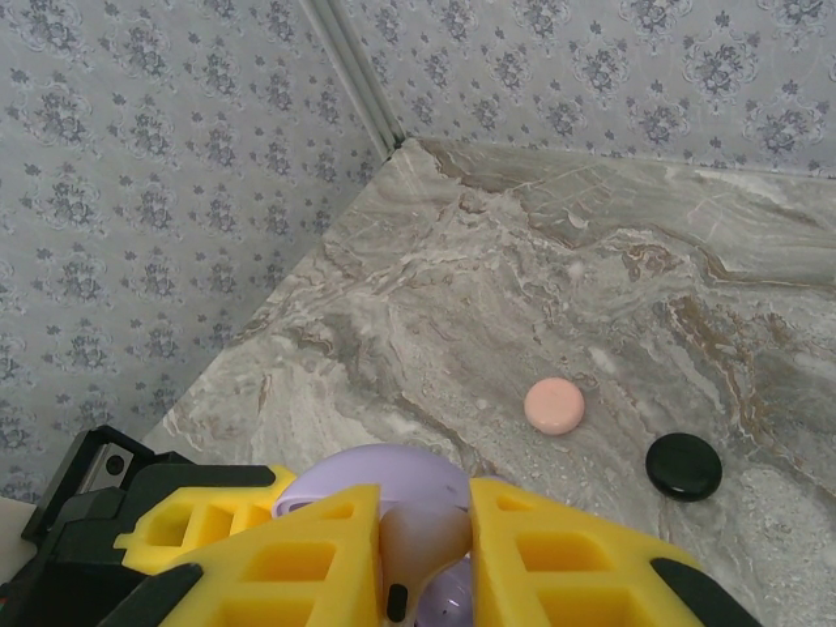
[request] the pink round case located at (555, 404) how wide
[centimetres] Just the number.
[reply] 4.9
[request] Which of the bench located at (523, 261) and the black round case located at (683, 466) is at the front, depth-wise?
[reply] black round case
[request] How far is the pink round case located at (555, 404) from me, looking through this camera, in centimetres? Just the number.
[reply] 42.4
